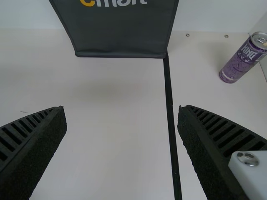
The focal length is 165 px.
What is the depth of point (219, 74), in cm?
51.1
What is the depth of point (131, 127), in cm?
44.1
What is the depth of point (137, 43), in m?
0.491
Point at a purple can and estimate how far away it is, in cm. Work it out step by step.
Position in the image: (244, 58)
Endpoints: (237, 50), (254, 65)
Span in the image = sqrt((254 - 237)^2 + (65 - 50)^2) = 23 px
Physical span ≈ 5.4 cm
Distance = focal length * physical span / span in the image = 165 * 5.4 / 23 = 38.7 cm
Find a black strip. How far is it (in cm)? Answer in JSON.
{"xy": [170, 112], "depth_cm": 46.0}
